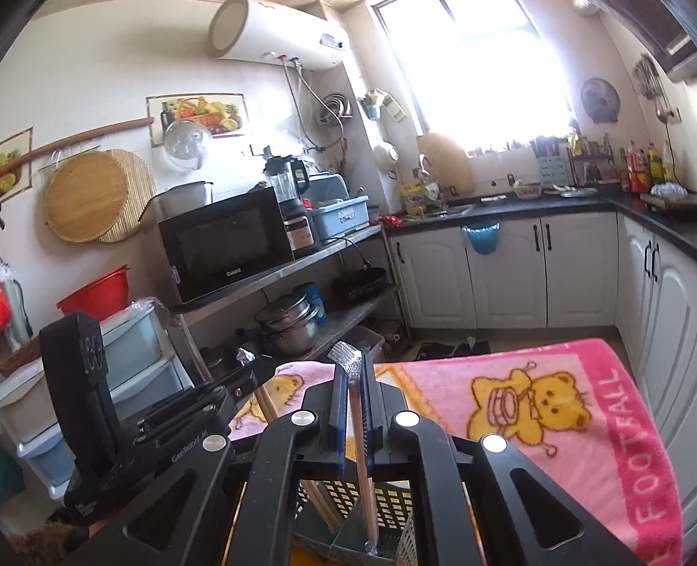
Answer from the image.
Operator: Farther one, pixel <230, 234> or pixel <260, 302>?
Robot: Pixel <260, 302>
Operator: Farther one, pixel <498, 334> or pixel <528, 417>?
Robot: Pixel <498, 334>
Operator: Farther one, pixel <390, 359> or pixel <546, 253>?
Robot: Pixel <390, 359>
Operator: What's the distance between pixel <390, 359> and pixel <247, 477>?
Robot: Approximately 143.9 centimeters
